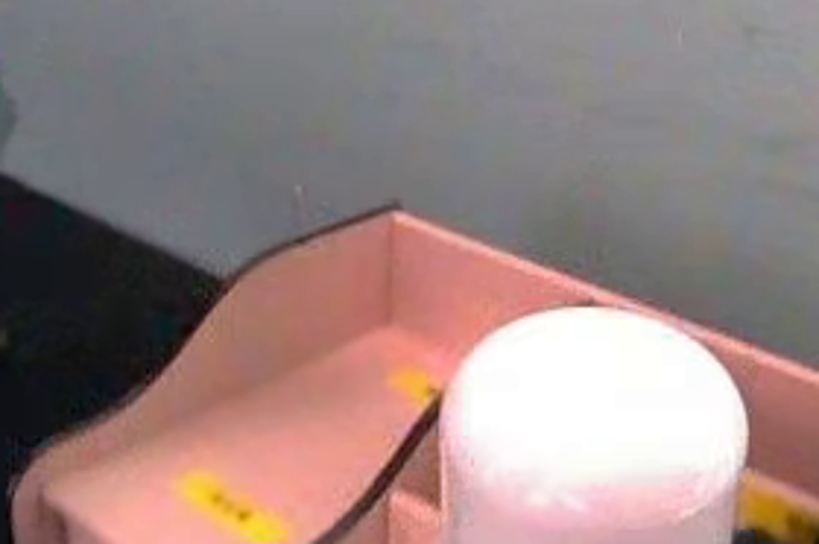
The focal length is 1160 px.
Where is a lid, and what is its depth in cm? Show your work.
Pixel: (595, 431)
Opposite edges: (446, 481), (738, 481)
Apparent span = 738 − 446 = 292 px
Actual span ≈ 3.0 cm
Distance from the camera = focal length × actual span / apparent span = 1160 × 3.0 / 292 = 11.9 cm
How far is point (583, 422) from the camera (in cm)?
11.5
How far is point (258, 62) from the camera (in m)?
0.66
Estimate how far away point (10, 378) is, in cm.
61.0
